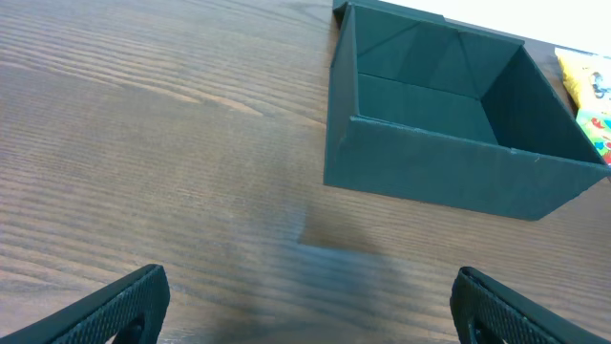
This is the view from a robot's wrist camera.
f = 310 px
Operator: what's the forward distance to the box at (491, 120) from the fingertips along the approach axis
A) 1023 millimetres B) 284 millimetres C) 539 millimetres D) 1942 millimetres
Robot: B
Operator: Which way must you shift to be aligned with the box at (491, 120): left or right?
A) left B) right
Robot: B
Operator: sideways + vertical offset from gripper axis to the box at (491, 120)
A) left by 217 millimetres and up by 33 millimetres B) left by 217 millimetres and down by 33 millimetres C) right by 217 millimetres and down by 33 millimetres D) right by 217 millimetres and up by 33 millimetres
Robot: C
